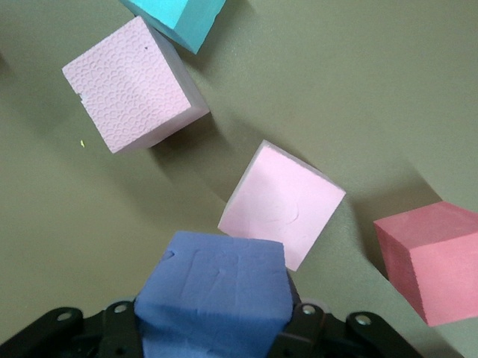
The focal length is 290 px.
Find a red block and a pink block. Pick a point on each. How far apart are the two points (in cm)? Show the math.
Red block: pixel (429, 242), depth ≈ 18.5 cm
Pink block: pixel (282, 201), depth ≈ 18.4 cm
Gap in the image plane ≈ 9.9 cm
Depth gap = 18.5 - 18.4 = 0.1 cm
Straight-line distance = sqrt(gap in the image plane^2 + depth gap^2) = sqrt(9.9^2 + 0.1^2) = 9.9 cm
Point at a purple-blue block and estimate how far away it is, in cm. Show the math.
Location: (214, 298)
Edges: (138, 294), (290, 294)
Span in pixels = 290 - 138 = 152 px
Real span ≈ 6.1 cm
Depth = focal length * real span / span in pixels = 290 * 6.1 / 152 = 11.6 cm
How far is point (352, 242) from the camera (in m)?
0.247
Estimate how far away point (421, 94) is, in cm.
22.2
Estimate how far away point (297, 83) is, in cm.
22.6
